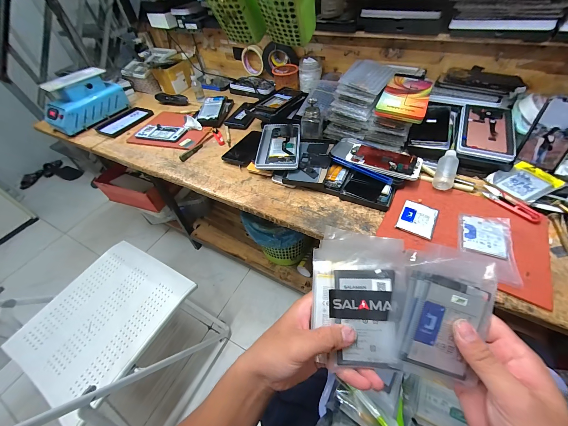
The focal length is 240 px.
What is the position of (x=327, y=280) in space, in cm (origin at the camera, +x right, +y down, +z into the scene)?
(5.0, 7.7, 27.3)

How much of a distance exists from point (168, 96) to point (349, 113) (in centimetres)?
65.4

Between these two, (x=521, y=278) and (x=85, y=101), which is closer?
(x=521, y=278)

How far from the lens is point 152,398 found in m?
0.866

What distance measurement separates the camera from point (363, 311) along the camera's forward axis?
257 mm

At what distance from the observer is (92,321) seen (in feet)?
2.195

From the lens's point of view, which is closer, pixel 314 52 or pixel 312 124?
pixel 312 124

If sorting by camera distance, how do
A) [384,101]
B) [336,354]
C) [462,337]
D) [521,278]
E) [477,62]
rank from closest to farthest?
1. [462,337]
2. [336,354]
3. [521,278]
4. [384,101]
5. [477,62]

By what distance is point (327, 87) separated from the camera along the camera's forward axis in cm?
68.0

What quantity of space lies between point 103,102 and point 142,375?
2.699 ft

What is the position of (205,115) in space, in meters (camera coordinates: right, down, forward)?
(-0.241, -0.299, 0.740)

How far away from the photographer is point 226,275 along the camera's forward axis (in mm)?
1172

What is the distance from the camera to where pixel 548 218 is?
0.435 m

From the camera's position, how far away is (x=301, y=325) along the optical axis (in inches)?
10.45

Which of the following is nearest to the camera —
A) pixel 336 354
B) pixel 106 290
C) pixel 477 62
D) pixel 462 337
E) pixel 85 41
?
pixel 462 337

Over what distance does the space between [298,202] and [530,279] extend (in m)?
0.398

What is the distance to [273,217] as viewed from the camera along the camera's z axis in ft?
1.651

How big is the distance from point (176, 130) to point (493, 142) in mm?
800

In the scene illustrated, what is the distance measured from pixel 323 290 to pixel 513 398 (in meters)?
0.167

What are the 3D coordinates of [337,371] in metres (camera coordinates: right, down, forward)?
(0.056, 0.166, 0.252)

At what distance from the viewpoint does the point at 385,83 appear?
0.577 meters

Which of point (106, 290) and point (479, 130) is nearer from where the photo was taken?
point (479, 130)

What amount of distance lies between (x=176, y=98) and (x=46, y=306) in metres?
0.745
